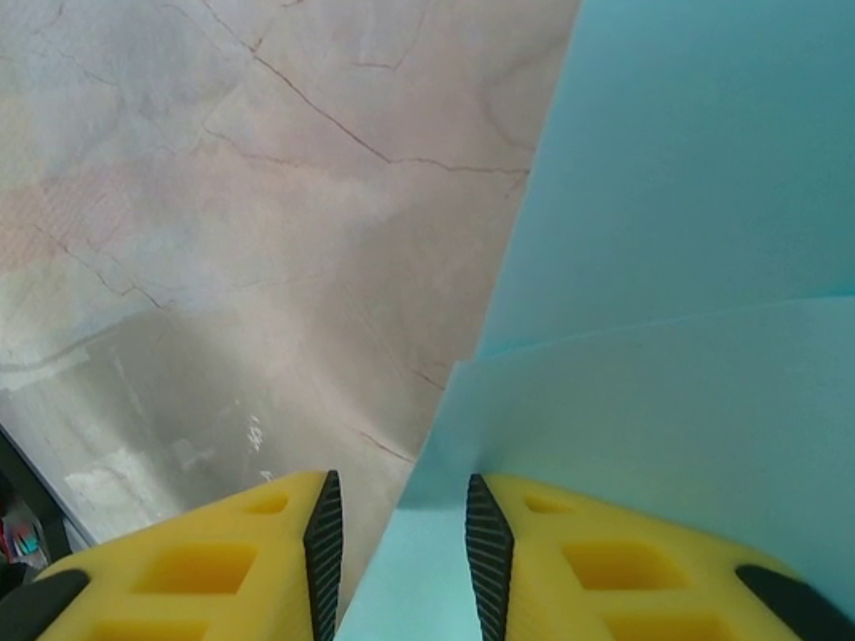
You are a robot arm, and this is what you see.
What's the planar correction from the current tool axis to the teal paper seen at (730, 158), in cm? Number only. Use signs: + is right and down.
2.8, -5.6
